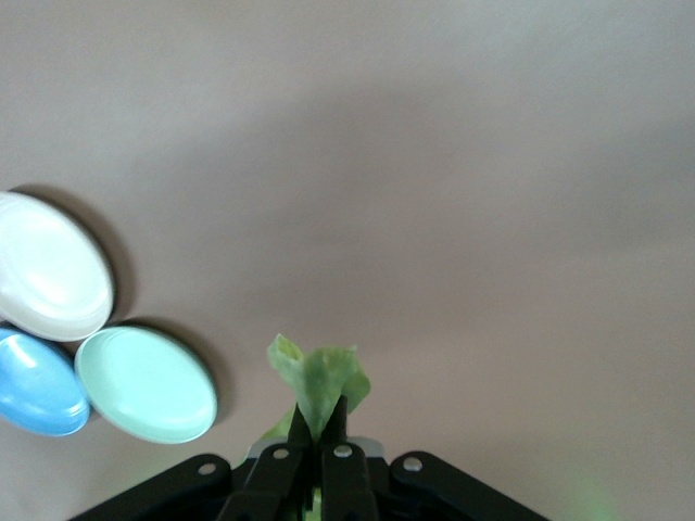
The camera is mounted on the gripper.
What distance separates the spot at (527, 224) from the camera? ~15.3 in
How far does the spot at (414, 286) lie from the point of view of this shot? ~17.4 in
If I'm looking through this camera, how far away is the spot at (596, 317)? ~16.4 in
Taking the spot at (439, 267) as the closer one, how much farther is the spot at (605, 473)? ~3.0 in
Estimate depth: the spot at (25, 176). ~18.7 in
